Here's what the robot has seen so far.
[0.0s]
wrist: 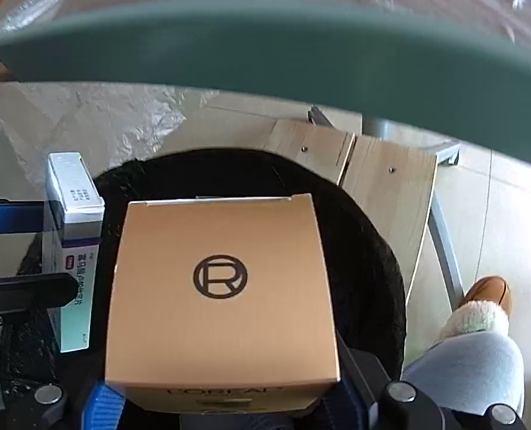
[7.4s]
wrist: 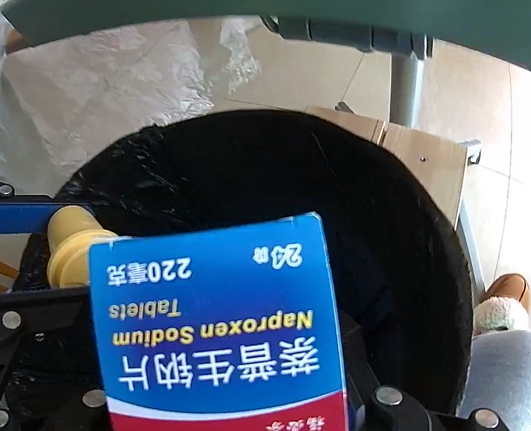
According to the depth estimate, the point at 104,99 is 437 mm from the camera.
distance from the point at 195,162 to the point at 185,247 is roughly 157 mm
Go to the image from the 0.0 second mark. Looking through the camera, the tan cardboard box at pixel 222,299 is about 97 mm away.
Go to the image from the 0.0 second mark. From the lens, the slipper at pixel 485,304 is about 589 mm away.
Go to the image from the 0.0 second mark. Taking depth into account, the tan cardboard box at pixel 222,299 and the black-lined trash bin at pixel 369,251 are 104 mm apart.
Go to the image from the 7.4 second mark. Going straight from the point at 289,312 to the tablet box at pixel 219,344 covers 15 mm.
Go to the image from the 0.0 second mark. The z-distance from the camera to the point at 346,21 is 94 mm.
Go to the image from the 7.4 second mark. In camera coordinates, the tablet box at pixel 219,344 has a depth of 64 mm.
